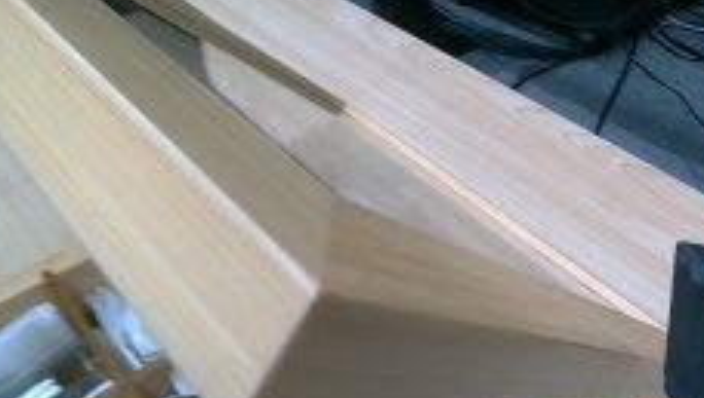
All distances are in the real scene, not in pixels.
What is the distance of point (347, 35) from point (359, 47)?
0.078 feet

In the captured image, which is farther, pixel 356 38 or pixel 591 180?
pixel 356 38

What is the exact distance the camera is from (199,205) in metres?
0.068

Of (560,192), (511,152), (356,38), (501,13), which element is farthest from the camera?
(501,13)

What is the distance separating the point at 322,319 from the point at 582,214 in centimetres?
36.9

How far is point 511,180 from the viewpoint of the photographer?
42.5 centimetres

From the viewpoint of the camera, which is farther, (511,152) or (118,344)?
(511,152)

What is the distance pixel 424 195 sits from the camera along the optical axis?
12.21 inches

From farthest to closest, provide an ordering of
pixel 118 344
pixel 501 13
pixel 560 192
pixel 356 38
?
pixel 501 13 > pixel 356 38 > pixel 560 192 > pixel 118 344

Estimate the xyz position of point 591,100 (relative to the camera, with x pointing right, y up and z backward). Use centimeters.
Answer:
(58.4, 24.3, -158.9)

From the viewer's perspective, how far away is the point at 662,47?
1737 mm

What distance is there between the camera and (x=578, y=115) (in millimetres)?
1544

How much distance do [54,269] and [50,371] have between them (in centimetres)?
4.2

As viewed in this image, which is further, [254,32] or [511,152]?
[254,32]

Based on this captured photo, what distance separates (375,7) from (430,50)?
1244 millimetres

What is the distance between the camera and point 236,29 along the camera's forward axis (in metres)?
0.588

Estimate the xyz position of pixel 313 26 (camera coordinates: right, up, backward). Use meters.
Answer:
(-0.029, 0.144, -0.587)

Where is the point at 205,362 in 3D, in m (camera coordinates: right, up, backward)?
(-0.013, -0.015, -0.064)

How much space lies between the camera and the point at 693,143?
4.741 ft

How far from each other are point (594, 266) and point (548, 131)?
0.128 m

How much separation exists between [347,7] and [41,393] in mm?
424

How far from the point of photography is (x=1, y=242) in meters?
0.422

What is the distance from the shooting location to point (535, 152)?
44.3 centimetres
